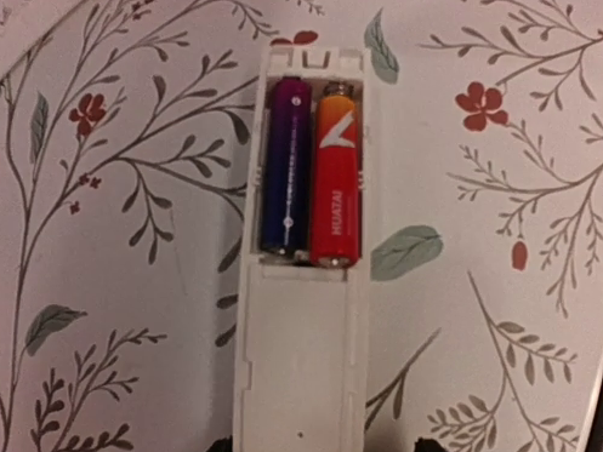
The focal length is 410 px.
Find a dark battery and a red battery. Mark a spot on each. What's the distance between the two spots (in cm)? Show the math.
Dark battery: at (289, 144), depth ≈ 9.3 cm
Red battery: at (335, 241), depth ≈ 8.5 cm
Offset across the image ≈ 2.5 cm
Depth offset = 9.3 - 8.5 = 0.8 cm
Total distance = √(offset across the image² + depth offset²) = √(2.5² + 0.8²) = 2.6 cm
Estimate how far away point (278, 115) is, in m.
0.095
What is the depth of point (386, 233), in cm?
11.4
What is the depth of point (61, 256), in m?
0.112
